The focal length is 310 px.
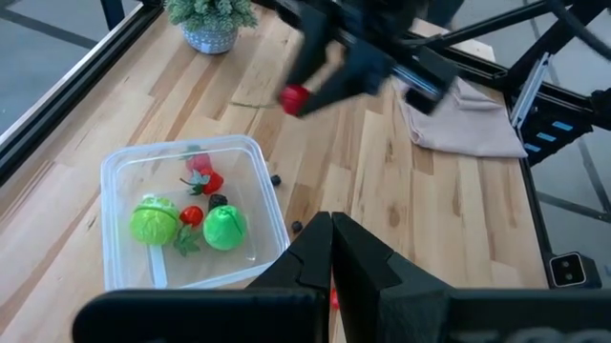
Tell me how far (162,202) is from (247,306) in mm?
373

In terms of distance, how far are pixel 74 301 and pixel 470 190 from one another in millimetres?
576

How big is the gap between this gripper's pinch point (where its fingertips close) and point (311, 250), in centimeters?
3.7

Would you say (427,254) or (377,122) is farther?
(377,122)

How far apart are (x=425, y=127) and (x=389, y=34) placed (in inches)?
14.79

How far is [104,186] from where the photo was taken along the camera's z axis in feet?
1.192

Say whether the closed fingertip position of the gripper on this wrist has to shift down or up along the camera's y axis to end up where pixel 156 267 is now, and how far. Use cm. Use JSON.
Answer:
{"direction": "down", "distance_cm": 8.4}

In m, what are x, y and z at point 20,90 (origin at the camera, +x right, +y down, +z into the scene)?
(-1.229, -0.360, 1.308)

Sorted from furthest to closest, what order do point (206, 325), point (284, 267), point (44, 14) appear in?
point (44, 14)
point (284, 267)
point (206, 325)

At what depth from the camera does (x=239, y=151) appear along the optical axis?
0.453 meters

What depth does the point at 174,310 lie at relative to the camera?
0.034 meters

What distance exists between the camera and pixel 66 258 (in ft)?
1.077

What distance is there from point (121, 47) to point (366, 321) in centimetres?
57.6

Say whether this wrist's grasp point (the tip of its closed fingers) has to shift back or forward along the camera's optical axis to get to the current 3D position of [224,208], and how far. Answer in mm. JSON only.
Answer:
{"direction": "forward", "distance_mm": 254}

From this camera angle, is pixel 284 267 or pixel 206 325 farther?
pixel 284 267

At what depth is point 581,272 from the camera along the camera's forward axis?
1.452 feet

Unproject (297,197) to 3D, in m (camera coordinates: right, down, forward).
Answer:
(-0.015, 0.032, 0.440)

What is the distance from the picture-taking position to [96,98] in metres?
0.437

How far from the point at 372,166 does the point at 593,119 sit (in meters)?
0.676

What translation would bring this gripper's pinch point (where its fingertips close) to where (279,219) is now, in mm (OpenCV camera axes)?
(-47, 38, 290)

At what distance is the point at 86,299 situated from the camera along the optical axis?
314 millimetres

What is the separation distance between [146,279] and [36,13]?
1.939 metres

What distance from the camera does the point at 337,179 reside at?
474 millimetres

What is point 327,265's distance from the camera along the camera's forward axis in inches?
2.63

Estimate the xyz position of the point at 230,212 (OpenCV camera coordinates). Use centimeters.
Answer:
(-9.1, 4.4, 36.1)

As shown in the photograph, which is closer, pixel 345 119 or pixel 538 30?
pixel 345 119

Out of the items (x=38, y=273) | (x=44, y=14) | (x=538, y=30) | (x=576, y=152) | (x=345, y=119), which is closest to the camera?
(x=38, y=273)
